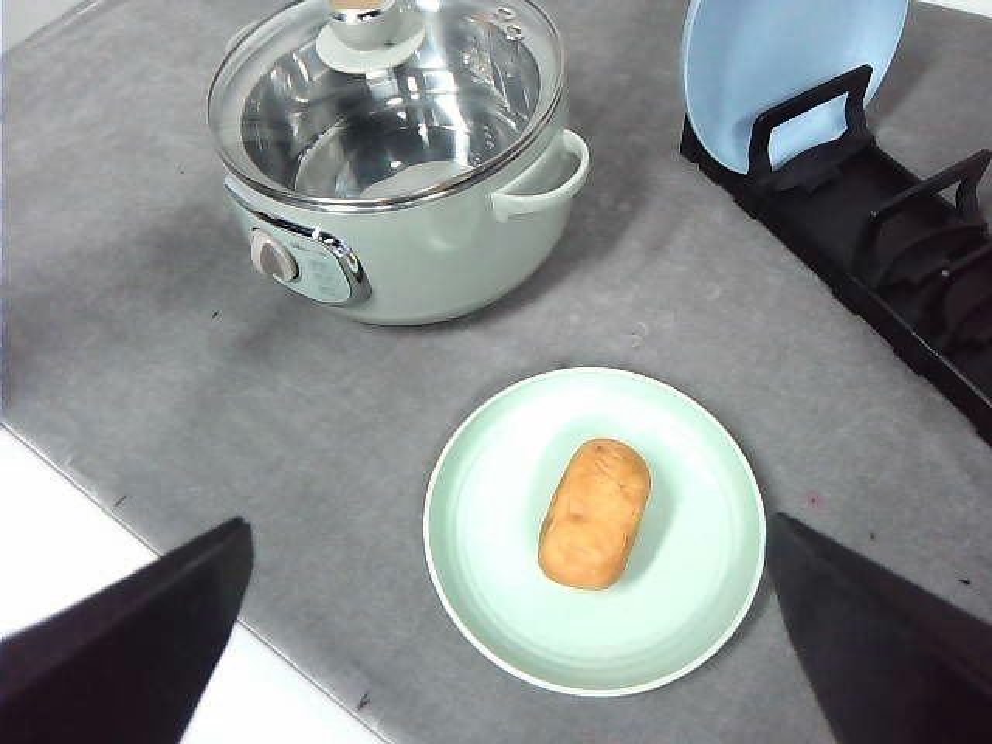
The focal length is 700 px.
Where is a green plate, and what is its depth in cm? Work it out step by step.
Position in the image: (625, 639)
Endpoints: (593, 369), (593, 695)
Size in the image = 695 - 369 = 326 px
True size ≈ 19.6 cm
Depth = focal length · true size / size in the image = 700 · 19.6 / 326 = 42.1 cm
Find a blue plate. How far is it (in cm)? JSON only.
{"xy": [752, 53], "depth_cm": 51.9}
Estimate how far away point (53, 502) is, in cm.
47.9
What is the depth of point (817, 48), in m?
0.54
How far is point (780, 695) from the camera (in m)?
0.38
